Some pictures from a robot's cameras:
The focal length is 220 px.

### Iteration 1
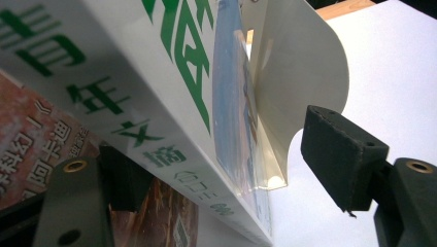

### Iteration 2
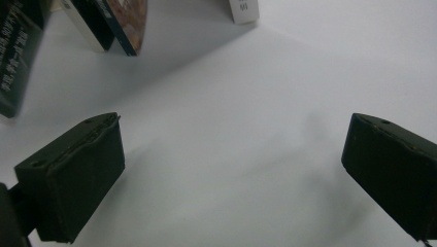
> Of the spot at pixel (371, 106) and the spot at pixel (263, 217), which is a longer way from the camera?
The spot at pixel (371, 106).
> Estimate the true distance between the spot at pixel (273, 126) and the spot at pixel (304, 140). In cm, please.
1.7 cm.
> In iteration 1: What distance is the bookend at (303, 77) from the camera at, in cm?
19.2 cm.
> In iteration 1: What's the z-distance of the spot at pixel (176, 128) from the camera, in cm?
4.4 cm.
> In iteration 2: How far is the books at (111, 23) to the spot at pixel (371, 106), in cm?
14.7 cm.
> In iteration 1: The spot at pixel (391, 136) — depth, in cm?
29.4 cm.
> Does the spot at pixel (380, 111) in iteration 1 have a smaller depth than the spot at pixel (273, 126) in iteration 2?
No.
